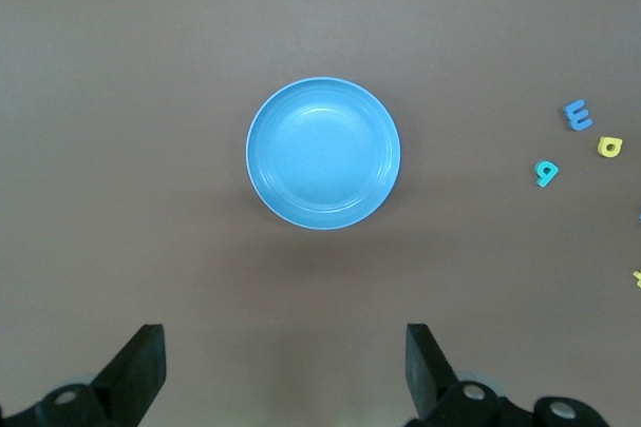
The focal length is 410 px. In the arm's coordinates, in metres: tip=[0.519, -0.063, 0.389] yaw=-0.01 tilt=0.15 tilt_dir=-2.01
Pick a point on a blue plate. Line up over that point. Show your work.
Blue plate: at (324, 153)
Spot straight below the gripper: (323, 159)
Gap right in the image ≈ 0.001 m
Gap up in the image ≈ 0.007 m
Image right, in the arm's axes = (cos(yaw), sin(yaw)) = (cos(-0.01), sin(-0.01)) = (1.000, -0.010)
Image up, in the arm's axes = (-sin(yaw), cos(yaw)) = (0.010, 1.000)
Move = gap right × image right + gap up × image up = 0.001 × (1.000, -0.010) + 0.007 × (0.010, 1.000) = (0.001, 0.007) m
New position = tip + move = (0.519, -0.063) + (0.001, 0.007) = (0.520, -0.056) m
Length of the move = √(0.001² + 0.007²) = 0.007 m
Lined up already (within 0.02 m)? 0.007 < 0.02, so yes
